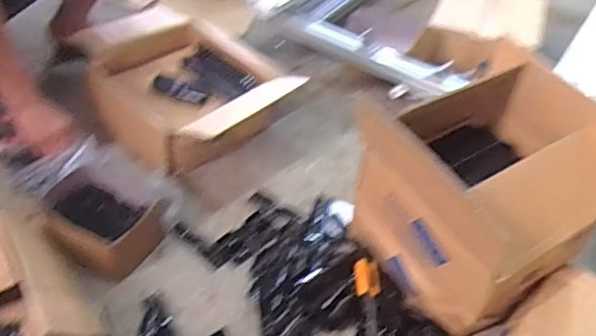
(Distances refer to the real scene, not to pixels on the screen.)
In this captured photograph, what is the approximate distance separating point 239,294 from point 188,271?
106mm

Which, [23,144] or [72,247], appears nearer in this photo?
[72,247]

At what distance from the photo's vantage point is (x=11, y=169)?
117.5cm

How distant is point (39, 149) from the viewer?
3.745 feet

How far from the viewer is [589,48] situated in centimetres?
126.0

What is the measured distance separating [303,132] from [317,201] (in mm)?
235

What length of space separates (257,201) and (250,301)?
26.0 cm

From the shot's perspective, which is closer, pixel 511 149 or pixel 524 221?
pixel 524 221

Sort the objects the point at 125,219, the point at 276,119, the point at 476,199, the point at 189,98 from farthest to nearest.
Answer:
the point at 276,119
the point at 189,98
the point at 125,219
the point at 476,199

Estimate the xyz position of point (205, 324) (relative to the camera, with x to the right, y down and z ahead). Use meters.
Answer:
(-0.153, 0.263, 0.937)

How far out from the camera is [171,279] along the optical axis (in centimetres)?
100.2

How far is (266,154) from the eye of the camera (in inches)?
48.49

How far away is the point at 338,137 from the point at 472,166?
0.40 meters

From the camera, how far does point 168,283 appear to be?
3.262 feet

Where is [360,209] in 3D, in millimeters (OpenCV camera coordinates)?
(119, 78, 1047)

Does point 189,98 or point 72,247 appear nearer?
point 72,247

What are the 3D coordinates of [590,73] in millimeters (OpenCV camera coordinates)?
(633, -203, 1173)

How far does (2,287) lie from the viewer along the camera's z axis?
86.8cm

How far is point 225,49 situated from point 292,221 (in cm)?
53.8

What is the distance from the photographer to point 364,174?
974 millimetres

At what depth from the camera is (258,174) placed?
1.19 metres

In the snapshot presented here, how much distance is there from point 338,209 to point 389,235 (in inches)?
7.78

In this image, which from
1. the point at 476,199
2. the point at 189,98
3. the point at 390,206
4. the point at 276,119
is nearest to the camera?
the point at 476,199
